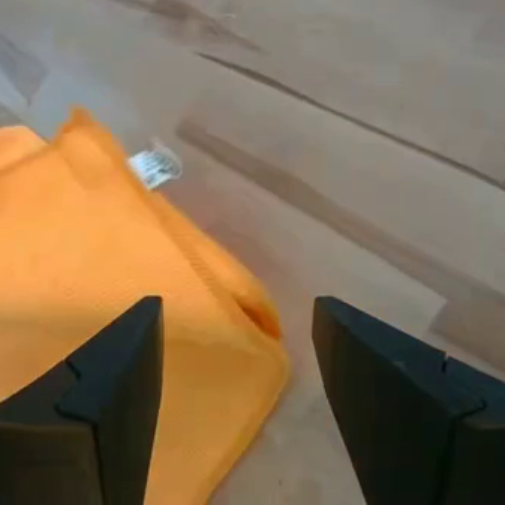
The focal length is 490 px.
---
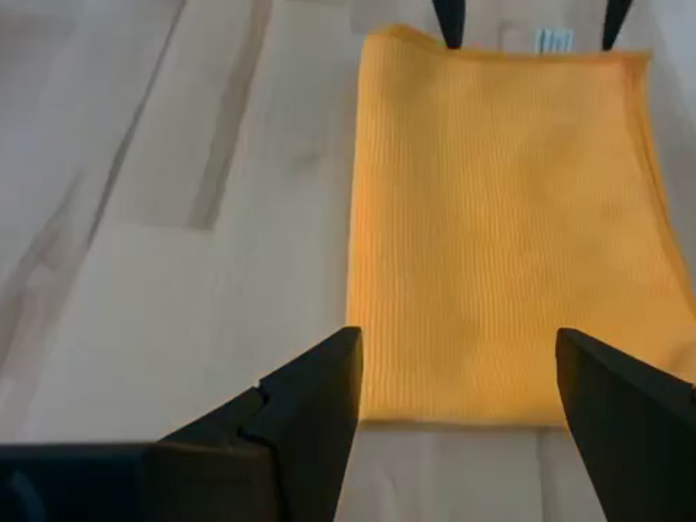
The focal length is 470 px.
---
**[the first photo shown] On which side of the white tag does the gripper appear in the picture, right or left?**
right

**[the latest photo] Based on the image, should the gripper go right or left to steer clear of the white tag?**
left

